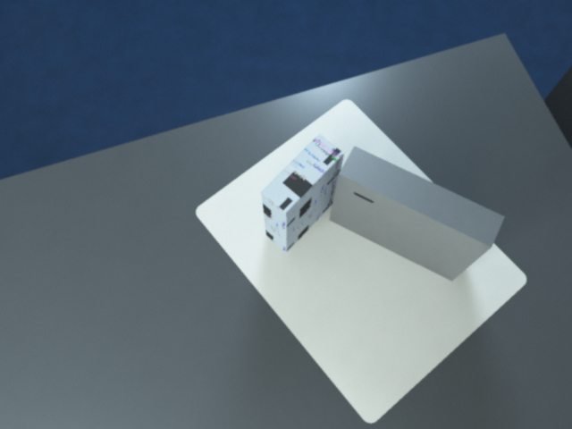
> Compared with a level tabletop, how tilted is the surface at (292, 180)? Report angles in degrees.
0
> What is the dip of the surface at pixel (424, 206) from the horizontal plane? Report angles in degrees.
0
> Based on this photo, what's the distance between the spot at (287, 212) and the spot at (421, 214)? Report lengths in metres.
0.14
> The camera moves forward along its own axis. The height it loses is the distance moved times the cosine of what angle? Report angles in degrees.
20
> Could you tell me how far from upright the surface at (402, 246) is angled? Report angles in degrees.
0
